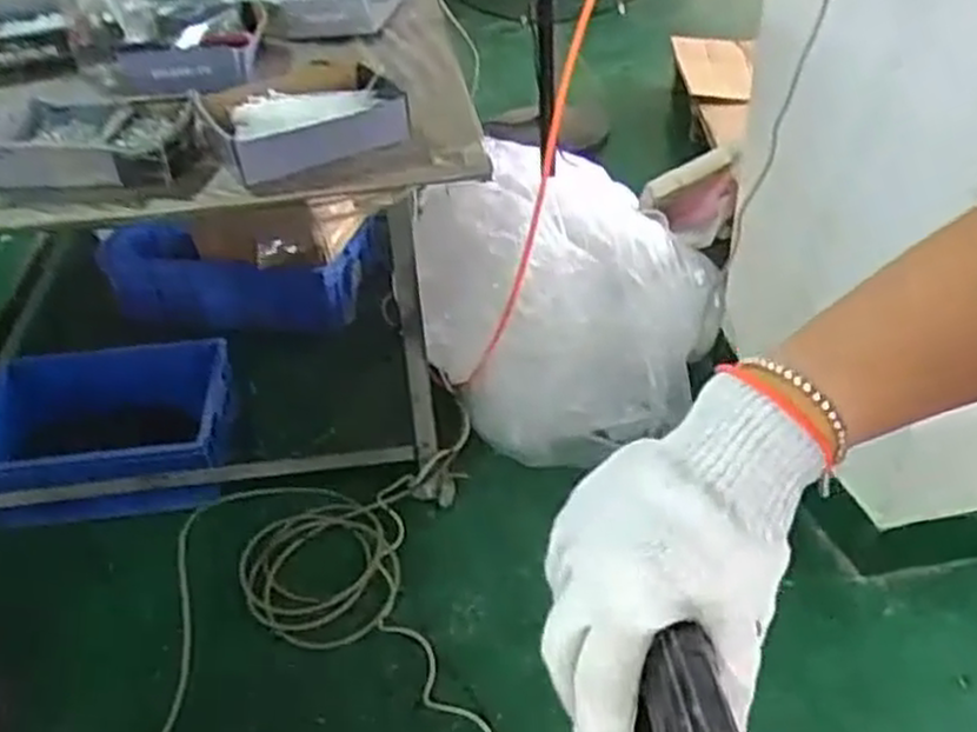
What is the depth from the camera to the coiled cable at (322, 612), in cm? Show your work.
Edge pixels: (238, 576), (401, 576)
True size parallel to the image plane ≈ 28.8 cm
Size in the image = 401 − 238 = 163 px
Focal length ≈ 900 px
Distance from the camera = focal length × true size / size in the image = 900 × 28.8 / 163 = 159.0 cm
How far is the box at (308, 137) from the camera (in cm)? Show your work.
Edge pixels: (212, 147), (403, 93)
True size parallel to the image plane ≈ 27.4 cm
Size in the image = √((403 − 212)² + (147 − 93)²) = 198 px
Distance from the camera = focal length × true size / size in the image = 900 × 27.4 / 198 = 124.5 cm
